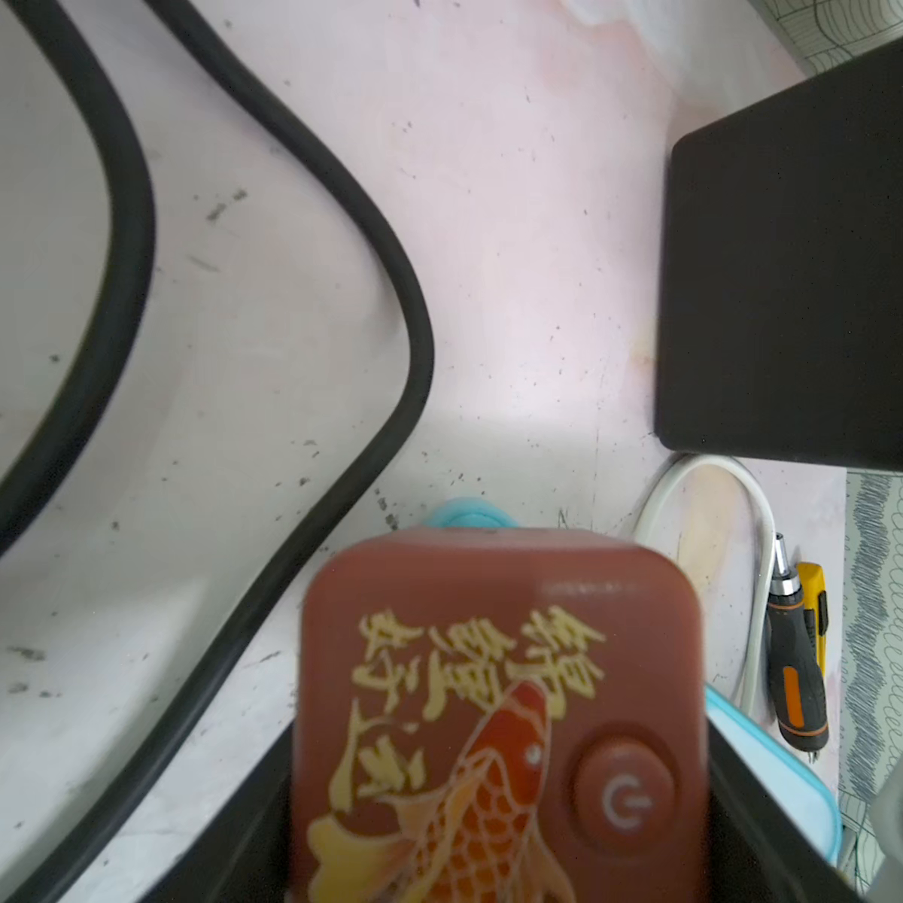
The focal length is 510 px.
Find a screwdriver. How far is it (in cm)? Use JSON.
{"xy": [794, 672], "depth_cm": 34.1}
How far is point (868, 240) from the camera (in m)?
0.175
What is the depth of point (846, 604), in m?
0.576
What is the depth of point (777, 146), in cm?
20.1
